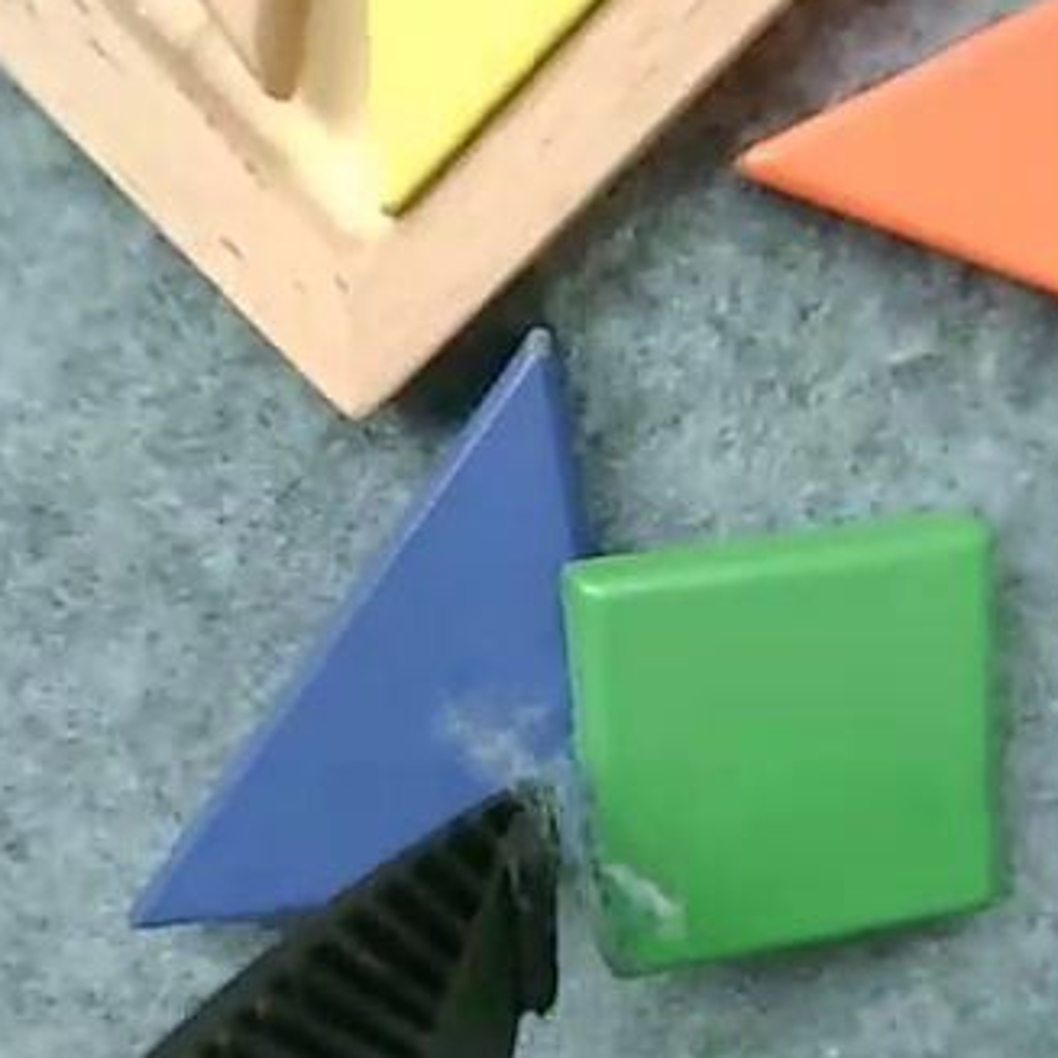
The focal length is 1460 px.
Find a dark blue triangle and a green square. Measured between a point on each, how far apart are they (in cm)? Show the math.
Dark blue triangle: at (412, 687), depth ≈ 12.7 cm
Green square: at (784, 736), depth ≈ 12.1 cm
Difference in the image plane ≈ 3.2 cm
Depth difference = 12.7 - 12.1 = 0.6 cm
Total distance = sqrt(difference in the image plane^2 + depth difference^2) = sqrt(3.2^2 + 0.6^2) = 3.3 cm
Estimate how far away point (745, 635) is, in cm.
11.8
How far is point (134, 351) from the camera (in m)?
0.130
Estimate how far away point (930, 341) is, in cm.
12.4
